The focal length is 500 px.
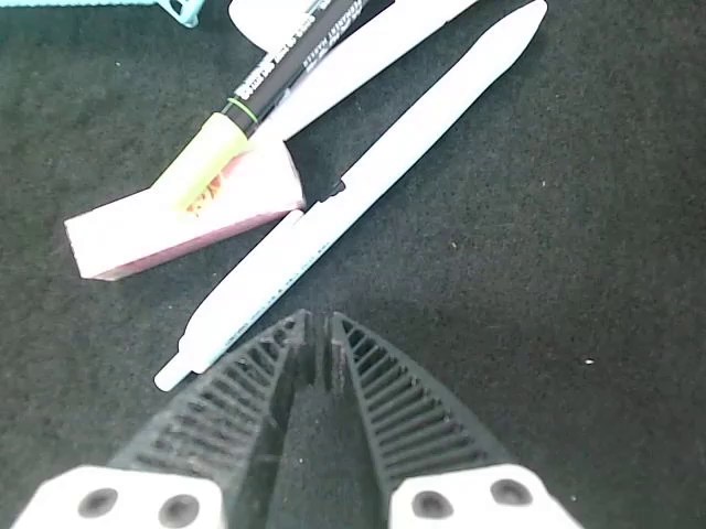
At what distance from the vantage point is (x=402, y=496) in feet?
0.241

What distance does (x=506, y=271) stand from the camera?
0.137 meters

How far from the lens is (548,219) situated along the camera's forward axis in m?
0.138

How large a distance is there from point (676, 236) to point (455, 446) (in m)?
0.094

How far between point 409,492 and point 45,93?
148mm

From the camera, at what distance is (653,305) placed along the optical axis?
135 millimetres

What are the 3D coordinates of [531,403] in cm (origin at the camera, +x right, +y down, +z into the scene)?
(4.9, 3.9, 13.4)

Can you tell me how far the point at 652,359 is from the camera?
0.133 m

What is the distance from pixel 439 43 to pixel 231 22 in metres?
0.061

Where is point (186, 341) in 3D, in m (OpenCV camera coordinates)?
(-0.041, 0.022, 0.129)

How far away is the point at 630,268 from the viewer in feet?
0.445

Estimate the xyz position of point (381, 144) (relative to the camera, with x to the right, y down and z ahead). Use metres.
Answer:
(0.009, -0.030, 0.135)

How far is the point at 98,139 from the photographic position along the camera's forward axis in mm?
146

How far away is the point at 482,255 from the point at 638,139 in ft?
0.174

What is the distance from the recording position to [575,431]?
13.3 cm

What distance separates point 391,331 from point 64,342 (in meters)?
0.091

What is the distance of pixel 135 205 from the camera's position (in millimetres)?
128

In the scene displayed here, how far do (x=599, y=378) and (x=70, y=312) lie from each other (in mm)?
146
